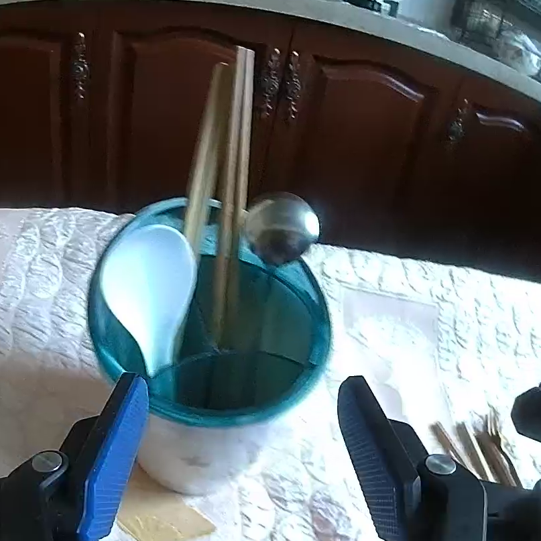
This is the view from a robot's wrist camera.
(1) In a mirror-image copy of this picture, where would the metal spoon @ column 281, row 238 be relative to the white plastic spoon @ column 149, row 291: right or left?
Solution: left
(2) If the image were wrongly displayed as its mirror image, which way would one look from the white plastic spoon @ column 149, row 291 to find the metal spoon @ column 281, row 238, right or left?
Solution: left
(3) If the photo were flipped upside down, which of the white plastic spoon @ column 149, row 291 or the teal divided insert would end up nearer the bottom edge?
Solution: the white plastic spoon
